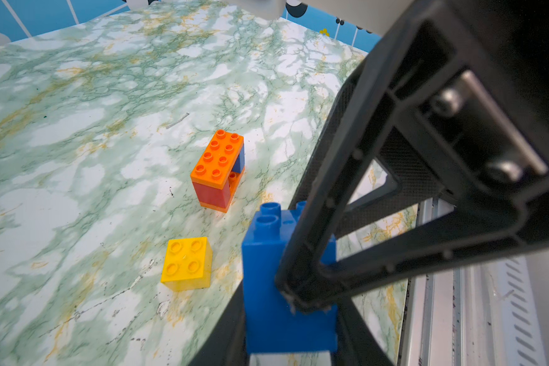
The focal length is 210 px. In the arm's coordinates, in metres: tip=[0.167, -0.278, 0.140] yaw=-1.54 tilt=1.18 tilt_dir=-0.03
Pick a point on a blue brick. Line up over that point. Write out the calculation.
Blue brick: at (268, 282)
Going straight down, the gripper lands at: (286, 285)
Gap right in the picture ≈ -0.009 m
Gap up in the picture ≈ -0.005 m
Picture right, in the arm's axes = (cos(yaw), sin(yaw)) = (cos(-1.54), sin(-1.54)) = (0.031, -1.000)
Picture up, in the arm's axes = (-sin(yaw), cos(yaw)) = (1.000, 0.031)
Move = gap right × picture right + gap up × picture up = -0.009 × (0.031, -1.000) + (-0.005) × (1.000, 0.031) = (-0.005, 0.009) m
Target = tip + move = (0.167, -0.278) + (-0.005, 0.009) = (0.162, -0.269) m
Distance to move = √((-0.005)² + 0.009²) = 0.010 m
Lined up before the move (within 0.02 m)? 0.010 < 0.02, so yes
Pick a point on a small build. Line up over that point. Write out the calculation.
Small build: at (218, 171)
Going straight down, the gripper lands at: (286, 285)
Gap right in the picture ≈ -0.058 m
Gap up in the picture ≈ 0.109 m
Picture right, in the arm's axes = (cos(yaw), sin(yaw)) = (cos(-1.54), sin(-1.54)) = (0.031, -1.000)
Picture up, in the arm's axes = (-sin(yaw), cos(yaw)) = (1.000, 0.031)
Move = gap right × picture right + gap up × picture up = -0.058 × (0.031, -1.000) + 0.109 × (1.000, 0.031) = (0.107, 0.061) m
Target = tip + move = (0.167, -0.278) + (0.107, 0.061) = (0.274, -0.217) m
Distance to move = √(0.107² + 0.061²) = 0.123 m
Lined up before the move (within 0.02 m)? 0.123 ≥ 0.02, so no
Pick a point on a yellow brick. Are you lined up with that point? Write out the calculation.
Yellow brick: at (187, 263)
Going straight down, the gripper lands at: (286, 285)
Gap right in the picture ≈ -0.071 m
Gap up in the picture ≈ 0.034 m
Picture right, in the arm's axes = (cos(yaw), sin(yaw)) = (cos(-1.54), sin(-1.54)) = (0.031, -1.000)
Picture up, in the arm's axes = (-sin(yaw), cos(yaw)) = (1.000, 0.031)
Move = gap right × picture right + gap up × picture up = -0.071 × (0.031, -1.000) + 0.034 × (1.000, 0.031) = (0.032, 0.072) m
Target = tip + move = (0.167, -0.278) + (0.032, 0.072) = (0.199, -0.206) m
Distance to move = √(0.032² + 0.072²) = 0.079 m
Lined up (within 0.02 m)? 0.079 ≥ 0.02, so no
